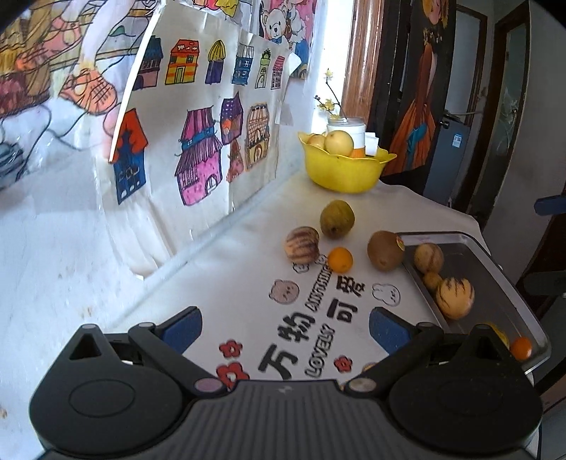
> Which half of the frame is the better place to drop a tool that must not touch the striped yellow melon @ [455, 297], left or right?
left
> Is pulling the green pear-like fruit @ [337, 218] to the left in the photo a way to move it away from the striped yellow melon @ [455, 297]?
yes
> If the metal tray @ [495, 269] were nudged toward the picture's centre line, which way would it travel, right or left?
left
